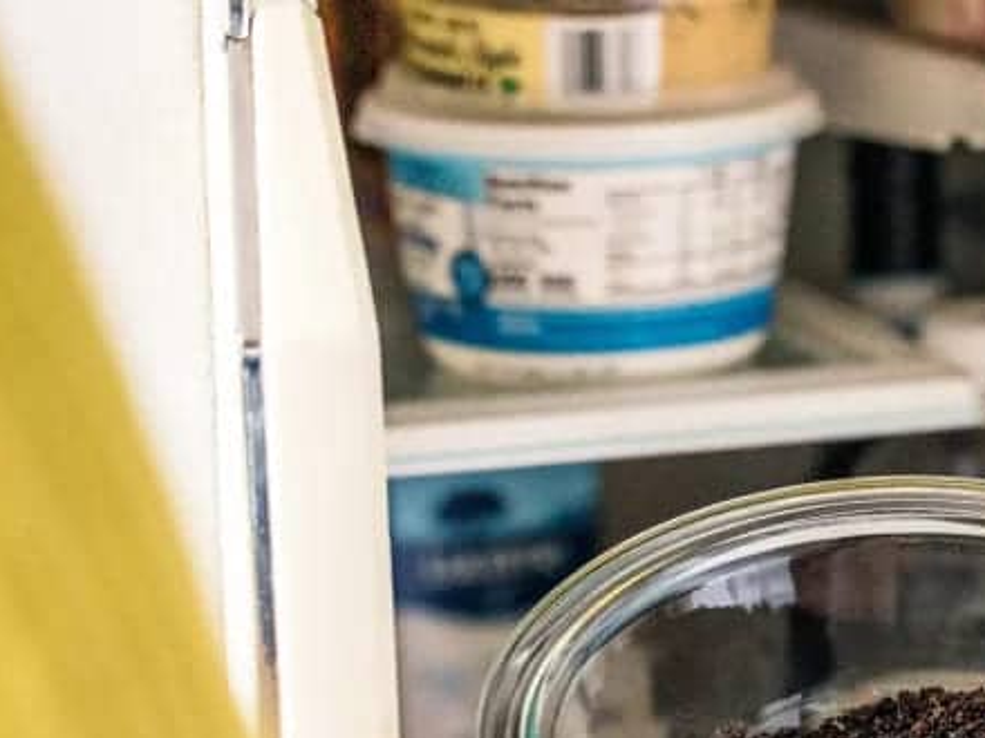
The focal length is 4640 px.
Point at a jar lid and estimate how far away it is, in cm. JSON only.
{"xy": [587, 130], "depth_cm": 134.0}
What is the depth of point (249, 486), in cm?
117.5
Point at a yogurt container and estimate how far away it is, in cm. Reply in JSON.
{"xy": [592, 226], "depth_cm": 135.0}
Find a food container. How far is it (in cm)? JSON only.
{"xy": [836, 651], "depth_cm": 112.7}
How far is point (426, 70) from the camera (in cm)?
137.7
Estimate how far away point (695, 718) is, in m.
1.112
